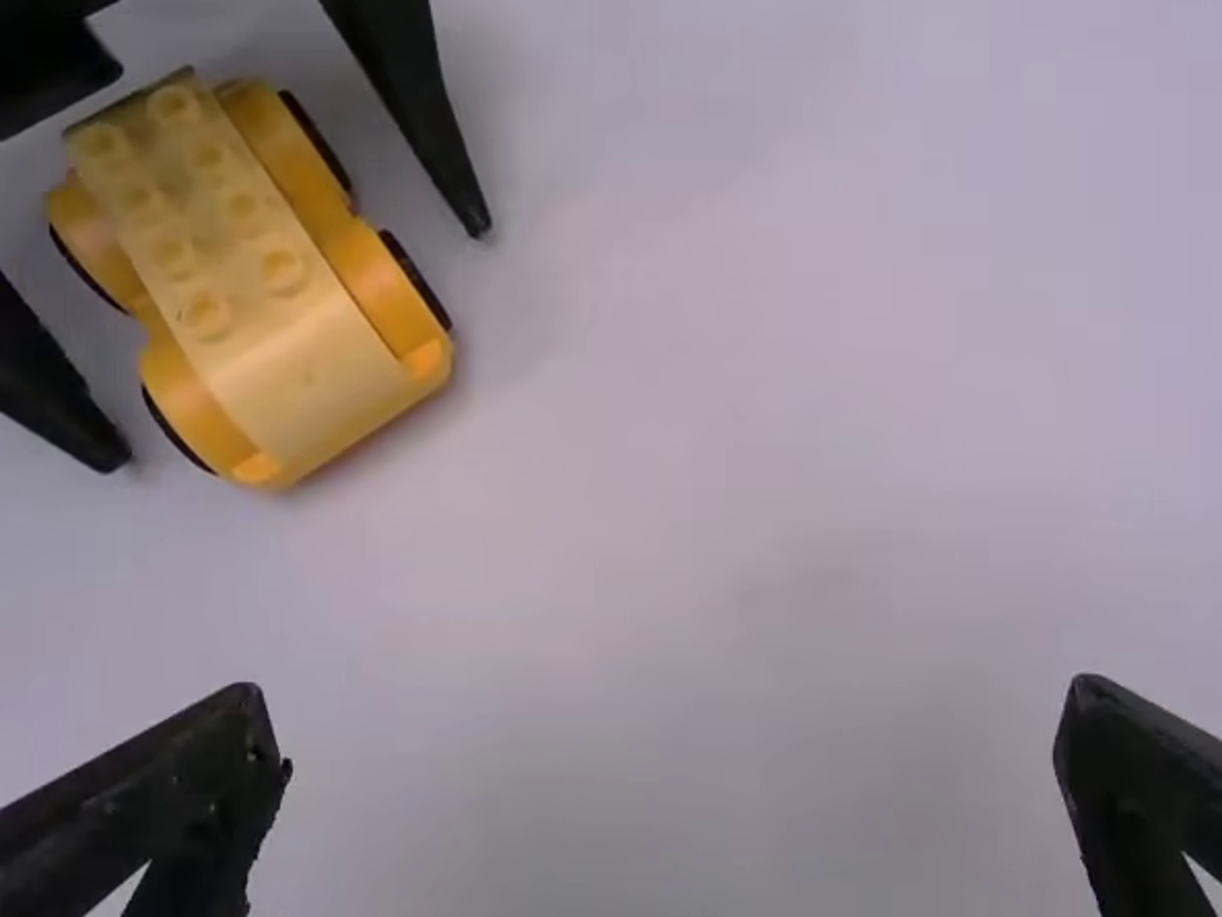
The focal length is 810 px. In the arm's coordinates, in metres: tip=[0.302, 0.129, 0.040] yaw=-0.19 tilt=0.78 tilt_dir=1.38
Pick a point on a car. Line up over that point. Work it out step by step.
Car: at (258, 279)
Going straight down, the gripper lands at: (667, 720)
Error right in the image ~ -0.080 m
Error up in the image ~ 0.081 m
Image right, in the arm's axes = (cos(yaw), sin(yaw)) = (cos(-0.19), sin(-0.19)) = (0.982, -0.189)
Image up, in the arm's axes = (-sin(yaw), cos(yaw)) = (0.189, 0.982)
Move = error right * image right + error up * image up = -0.080 * (0.982, -0.189) + 0.081 * (0.189, 0.982) = (-0.063, 0.095) m
New position = tip + move = (0.302, 0.129) + (-0.063, 0.095) = (0.239, 0.224) m
Length of the move = sqrt((-0.063)**2 + 0.095**2) = 0.114 m
Already lined up (within 0.02 m)? 0.114 >= 0.02, so no
